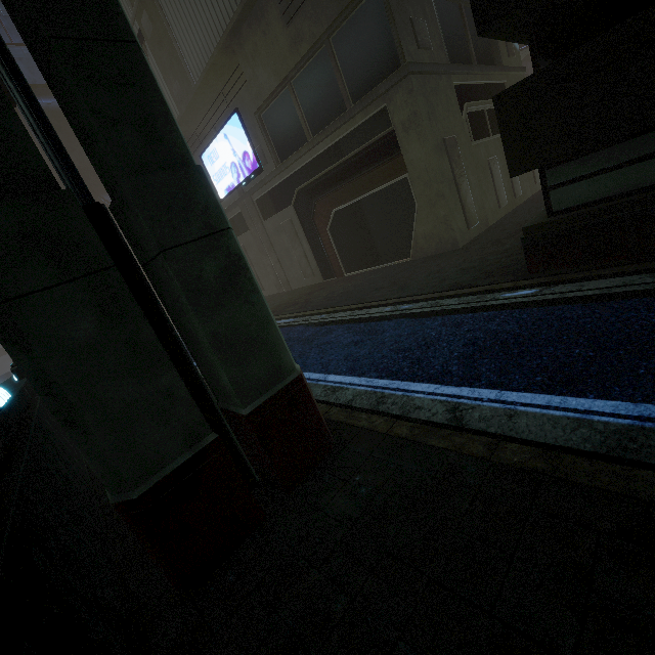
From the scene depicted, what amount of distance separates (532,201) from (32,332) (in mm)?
19099

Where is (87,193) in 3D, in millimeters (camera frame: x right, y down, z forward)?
(-2240, -1247, 3057)

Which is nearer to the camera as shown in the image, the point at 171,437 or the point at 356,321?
the point at 171,437

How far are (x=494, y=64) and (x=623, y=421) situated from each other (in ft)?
63.9

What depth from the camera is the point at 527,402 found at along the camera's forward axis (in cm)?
358

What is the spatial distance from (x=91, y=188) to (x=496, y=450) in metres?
42.1

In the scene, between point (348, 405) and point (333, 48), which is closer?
point (348, 405)

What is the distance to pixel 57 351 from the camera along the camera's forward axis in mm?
2475

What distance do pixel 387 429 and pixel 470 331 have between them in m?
2.69

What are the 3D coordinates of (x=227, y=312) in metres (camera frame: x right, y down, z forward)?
(-1.02, -0.15, 3.35)

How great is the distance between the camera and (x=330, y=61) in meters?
12.6

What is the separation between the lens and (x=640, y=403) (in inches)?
118

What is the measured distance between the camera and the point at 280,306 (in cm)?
1625

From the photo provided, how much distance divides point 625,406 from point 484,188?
13.4 meters

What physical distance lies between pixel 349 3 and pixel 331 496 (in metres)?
14.8

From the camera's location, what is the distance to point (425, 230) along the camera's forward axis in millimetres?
12945

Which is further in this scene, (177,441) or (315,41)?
(315,41)

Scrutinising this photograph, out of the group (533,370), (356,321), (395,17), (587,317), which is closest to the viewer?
(533,370)

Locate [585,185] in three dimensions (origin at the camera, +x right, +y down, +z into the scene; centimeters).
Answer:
(475, -261, 602)

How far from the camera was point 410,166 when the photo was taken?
39.9 ft

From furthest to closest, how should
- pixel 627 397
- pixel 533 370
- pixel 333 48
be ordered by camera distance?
pixel 333 48
pixel 533 370
pixel 627 397

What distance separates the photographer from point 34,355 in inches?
95.1

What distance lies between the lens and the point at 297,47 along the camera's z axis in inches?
513
